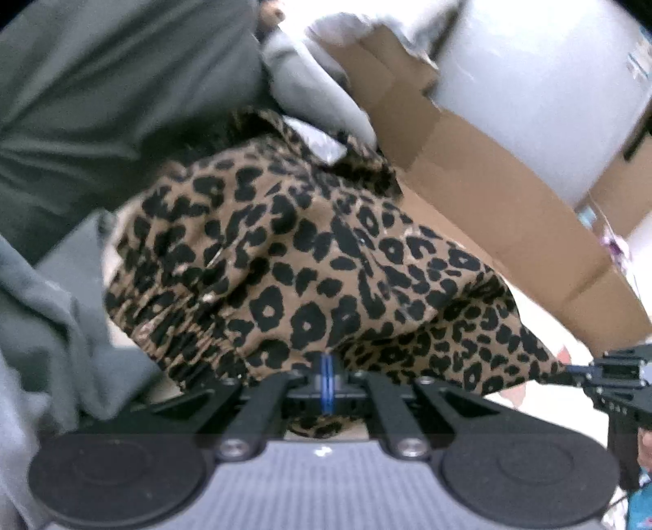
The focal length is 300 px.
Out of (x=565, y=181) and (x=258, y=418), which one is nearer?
(x=258, y=418)

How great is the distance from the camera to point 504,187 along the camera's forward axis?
21.80 inches

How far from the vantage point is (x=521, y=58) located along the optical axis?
16.23 inches

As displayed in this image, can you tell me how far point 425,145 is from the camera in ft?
2.032

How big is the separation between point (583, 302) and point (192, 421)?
77.5 centimetres

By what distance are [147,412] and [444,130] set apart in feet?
2.280

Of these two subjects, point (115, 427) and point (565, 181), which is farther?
point (565, 181)

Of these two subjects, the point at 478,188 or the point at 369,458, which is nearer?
the point at 369,458

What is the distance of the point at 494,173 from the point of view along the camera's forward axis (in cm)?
55.3

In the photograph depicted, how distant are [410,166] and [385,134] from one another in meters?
0.101

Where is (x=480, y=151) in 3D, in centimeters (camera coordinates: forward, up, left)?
(54.9, 28.1, -32.9)

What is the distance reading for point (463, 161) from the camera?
0.584 meters

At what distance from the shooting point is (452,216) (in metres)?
0.669

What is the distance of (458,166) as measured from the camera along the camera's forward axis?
0.599 meters

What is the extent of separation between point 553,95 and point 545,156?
14.7 centimetres

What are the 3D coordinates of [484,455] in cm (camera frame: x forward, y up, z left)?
(5.1, -3.6, -3.4)

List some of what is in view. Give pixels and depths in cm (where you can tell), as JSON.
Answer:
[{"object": "leopard-print garment", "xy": [309, 261]}, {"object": "brown cardboard box", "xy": [489, 171], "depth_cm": 56.0}]

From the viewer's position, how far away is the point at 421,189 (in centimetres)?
68.9
